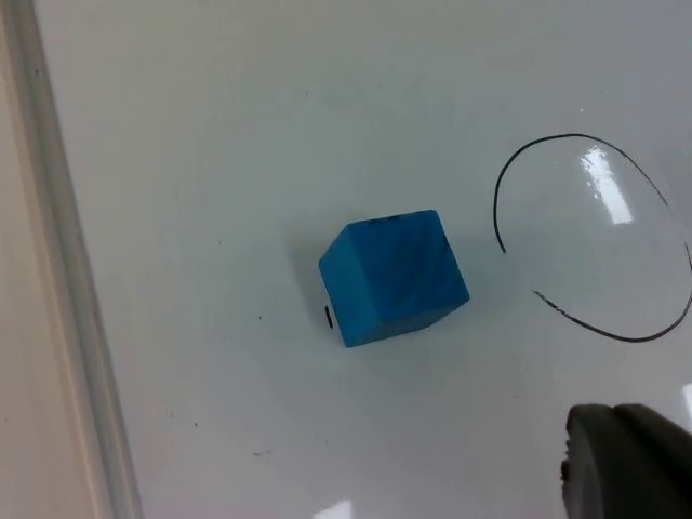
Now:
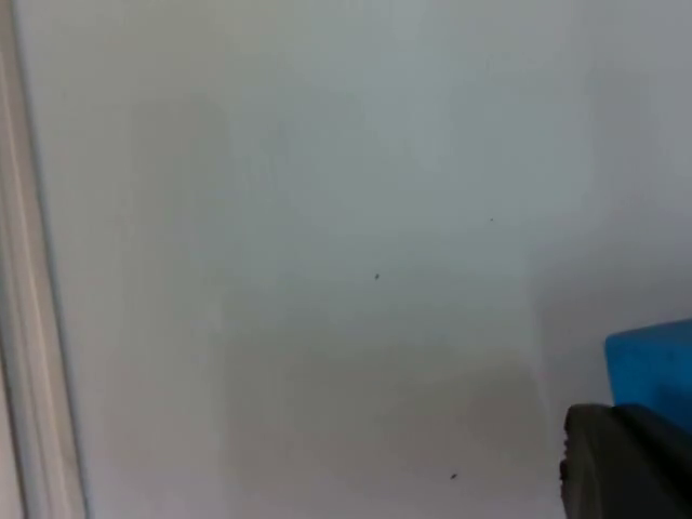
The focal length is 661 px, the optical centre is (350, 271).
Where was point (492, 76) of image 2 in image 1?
[260, 170]
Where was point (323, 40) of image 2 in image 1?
[189, 159]
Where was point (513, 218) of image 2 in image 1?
[275, 221]
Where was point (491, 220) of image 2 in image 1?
[266, 222]
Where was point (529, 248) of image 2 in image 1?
[283, 232]
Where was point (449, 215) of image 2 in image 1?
[248, 221]
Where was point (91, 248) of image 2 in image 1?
[99, 237]
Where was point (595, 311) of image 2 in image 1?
[314, 255]
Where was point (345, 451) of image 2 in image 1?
[212, 310]
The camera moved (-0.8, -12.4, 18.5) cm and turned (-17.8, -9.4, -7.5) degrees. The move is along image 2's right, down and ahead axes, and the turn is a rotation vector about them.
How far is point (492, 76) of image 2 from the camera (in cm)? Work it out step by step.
Match in image 1: (260, 170)
Lens distortion: small
Without the rotation = (260, 170) rotated by (17.8, 9.4, 7.5) degrees = (396, -62)
Shift in y = -62 - 76 = -138 px
Pixels from centre = -62 - 271 = -333 px
Depth = (focal length × move down - pixels from centre × move ahead) / shift = (661 × (-12.4) - (-333) × 18.5) / (-138) = (-8196.4 - (-6160.5)) / (-138) = -2035.9 / (-138) = 14.8 cm
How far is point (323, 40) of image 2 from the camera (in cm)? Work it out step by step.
Match in image 1: (189, 159)
Lens distortion: small
Without the rotation = (189, 159) rotated by (17.8, 9.4, 7.5) degrees = (321, -81)
Shift in y = -81 - 40 = -121 px
Pixels from centre = -81 - 271 = -352 px
Depth = (focal length × move down - pixels from centre × move ahead) / shift = (661 × (-12.4) - (-352) × 18.5) / (-121) = (-8196.4 - (-6512)) / (-121) = -1684.4 / (-121) = 13.9 cm
